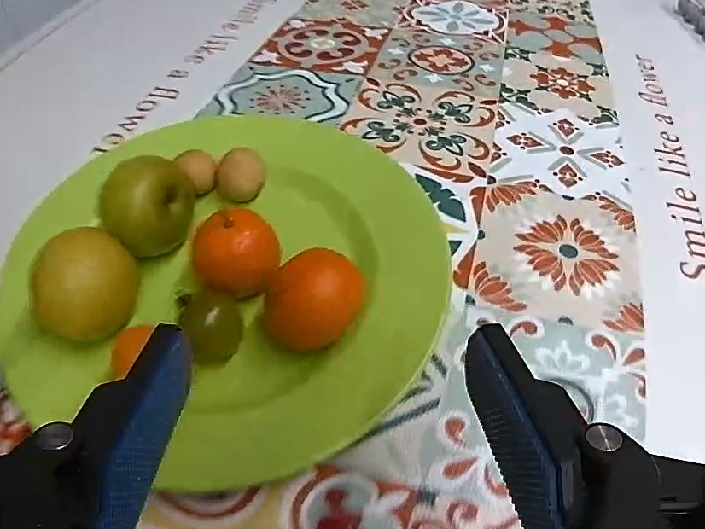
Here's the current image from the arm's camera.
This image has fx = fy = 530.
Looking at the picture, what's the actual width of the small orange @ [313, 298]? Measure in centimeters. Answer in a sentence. For the small orange @ [313, 298], the width is 4 cm.
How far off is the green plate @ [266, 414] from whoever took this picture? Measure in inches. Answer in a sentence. Relative to the camera, the green plate @ [266, 414] sits at a depth of 7 in.
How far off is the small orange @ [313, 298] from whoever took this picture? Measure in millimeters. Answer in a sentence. The small orange @ [313, 298] lies at roughly 193 mm from the camera.
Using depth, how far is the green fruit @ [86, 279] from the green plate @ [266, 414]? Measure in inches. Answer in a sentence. The distance separating the green fruit @ [86, 279] and the green plate @ [266, 414] is roughly 4 in.
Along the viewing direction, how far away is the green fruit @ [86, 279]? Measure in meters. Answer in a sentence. In camera coordinates, the green fruit @ [86, 279] has a depth of 0.20 m.
